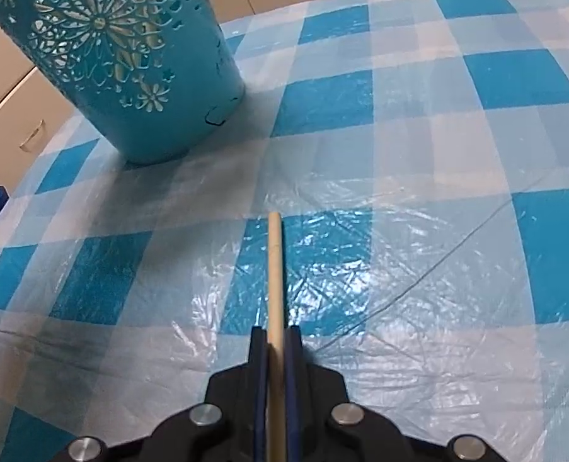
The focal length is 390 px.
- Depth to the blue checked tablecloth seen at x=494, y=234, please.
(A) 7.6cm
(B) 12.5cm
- B
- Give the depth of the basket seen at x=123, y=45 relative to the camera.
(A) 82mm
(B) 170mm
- B
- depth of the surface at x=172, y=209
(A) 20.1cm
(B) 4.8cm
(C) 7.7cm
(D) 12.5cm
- A
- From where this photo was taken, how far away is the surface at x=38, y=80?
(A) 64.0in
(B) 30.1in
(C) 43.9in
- C
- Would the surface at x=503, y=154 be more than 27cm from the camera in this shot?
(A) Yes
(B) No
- B
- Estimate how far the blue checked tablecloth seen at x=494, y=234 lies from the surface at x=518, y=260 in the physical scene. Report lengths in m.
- 0.014m.
